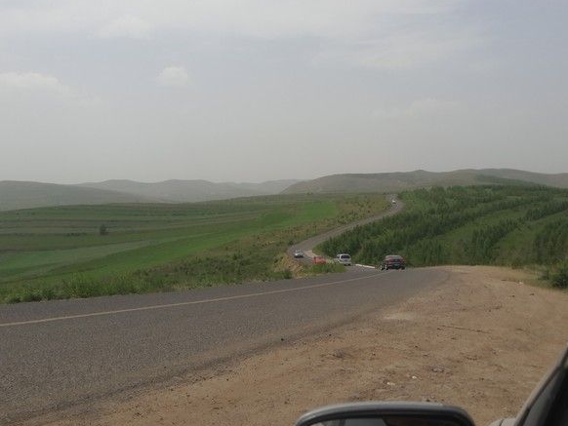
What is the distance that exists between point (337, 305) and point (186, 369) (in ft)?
24.7

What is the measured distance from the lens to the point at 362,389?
7.79 m

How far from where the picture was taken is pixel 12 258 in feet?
258

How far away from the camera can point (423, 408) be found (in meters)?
2.18

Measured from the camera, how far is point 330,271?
1377 inches

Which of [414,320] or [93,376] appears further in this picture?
[414,320]

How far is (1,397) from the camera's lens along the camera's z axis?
24.4 ft

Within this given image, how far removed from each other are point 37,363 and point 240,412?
345cm

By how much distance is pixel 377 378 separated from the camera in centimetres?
829

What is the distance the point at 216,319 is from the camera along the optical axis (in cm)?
1319

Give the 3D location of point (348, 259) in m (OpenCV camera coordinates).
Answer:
(5.57, 4.02, 58.53)

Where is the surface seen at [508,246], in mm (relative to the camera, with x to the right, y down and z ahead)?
(17898, 2645, 53973)

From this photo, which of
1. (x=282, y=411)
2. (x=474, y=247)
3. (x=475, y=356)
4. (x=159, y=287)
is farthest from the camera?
(x=474, y=247)

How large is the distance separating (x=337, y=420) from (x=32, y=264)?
7566cm

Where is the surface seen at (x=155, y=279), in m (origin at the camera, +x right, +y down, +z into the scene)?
(-4.35, 2.25, 23.30)

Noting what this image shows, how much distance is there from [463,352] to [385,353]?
1202 millimetres

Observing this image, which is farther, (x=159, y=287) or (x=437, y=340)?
(x=159, y=287)

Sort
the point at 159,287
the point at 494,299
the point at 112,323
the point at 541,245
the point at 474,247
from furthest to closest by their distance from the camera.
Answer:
the point at 474,247 > the point at 541,245 > the point at 159,287 > the point at 494,299 > the point at 112,323

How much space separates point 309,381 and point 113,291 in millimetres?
11364

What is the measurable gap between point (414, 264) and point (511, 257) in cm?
1420

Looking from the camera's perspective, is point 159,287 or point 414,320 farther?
point 159,287

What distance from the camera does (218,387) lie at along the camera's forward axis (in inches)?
313

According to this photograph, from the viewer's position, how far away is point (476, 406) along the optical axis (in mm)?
7313
